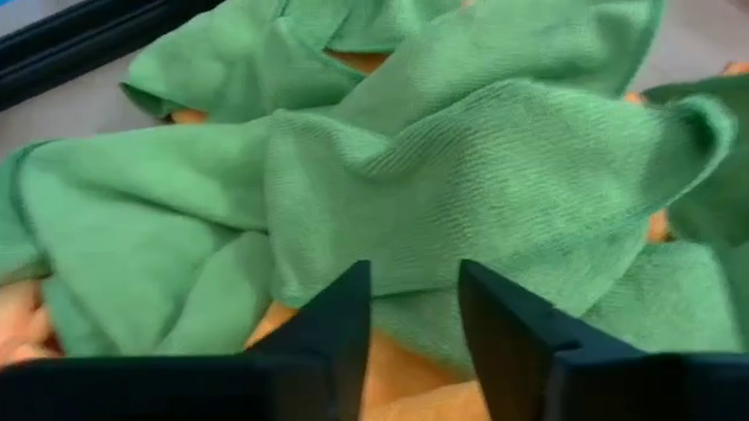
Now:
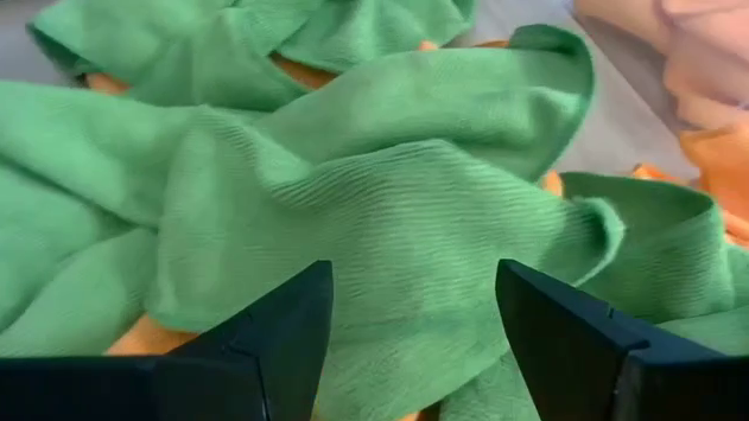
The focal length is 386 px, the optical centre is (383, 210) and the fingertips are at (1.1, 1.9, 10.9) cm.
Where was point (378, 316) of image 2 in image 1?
[492, 253]
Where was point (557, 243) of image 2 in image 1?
[659, 151]
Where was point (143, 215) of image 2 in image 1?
[247, 220]
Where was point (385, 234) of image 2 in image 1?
[480, 176]
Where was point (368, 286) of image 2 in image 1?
[476, 228]
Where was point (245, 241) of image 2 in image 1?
[347, 219]
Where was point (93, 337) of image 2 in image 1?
[236, 327]
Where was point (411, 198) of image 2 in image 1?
[498, 138]
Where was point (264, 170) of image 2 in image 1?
[348, 151]
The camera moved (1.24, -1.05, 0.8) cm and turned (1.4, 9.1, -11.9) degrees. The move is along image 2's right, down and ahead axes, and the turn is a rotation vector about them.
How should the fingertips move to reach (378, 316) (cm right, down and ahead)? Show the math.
Match in image 1: (492, 253)
Lens distortion: small
Corrected for the turn = (492, 253) rotated by (-1.4, -9.1, 11.9) degrees = (417, 276)
Parallax in y = 276 - 316 = -40 px
Pixels from centre = 276 - 210 = 66 px
Depth = (focal length × move down - pixels from centre × move ahead) / parallax = (386 × (-1.05) - 66 × 0.8) / (-40) = (-405.3 - 52.8) / (-40) = -458.1 / (-40) = 11.5 cm
Right of the camera = (x - centre x) × depth / focal length = (378 - 383) × 11.5 / 386 = -0.1 cm
Down from the camera = (y - centre y) × depth / focal length = (316 - 210) × 11.5 / 386 = 3.2 cm
Offset = (right, down, depth) - fingertips = (-0.1, 3.2, 11.5) - (1.1, 1.9, 10.9) = (-1.2, 1.3, 0.6) cm
Would the fingertips close on that exact spot? maybe
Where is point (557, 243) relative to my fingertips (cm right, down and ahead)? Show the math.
Match in image 1: (659, 151)
Lens distortion: small
Corrected for the turn = (659, 151) rotated by (-1.4, -9.1, 11.9) degrees = (580, 212)
Parallax in y = 212 - 243 = -31 px
Pixels from centre = 212 - 210 = 2 px
Depth = (focal length × move down - pixels from centre × move ahead) / parallax = (386 × (-1.05) - 2 × 0.8) / (-31) = (-405.3 - 1.6) / (-31) = -406.9 / (-31) = 13.1 cm
Right of the camera = (x - centre x) × depth / focal length = (557 - 383) × 13.1 / 386 = 5.9 cm
Down from the camera = (y - centre y) × depth / focal length = (243 - 210) × 13.1 / 386 = 1.1 cm
Offset = (right, down, depth) - fingertips = (5.9, 1.1, 13.1) - (1.1, 1.9, 10.9) = (4.8, -0.8, 2.2) cm
Would the fingertips close on that exact spot? no
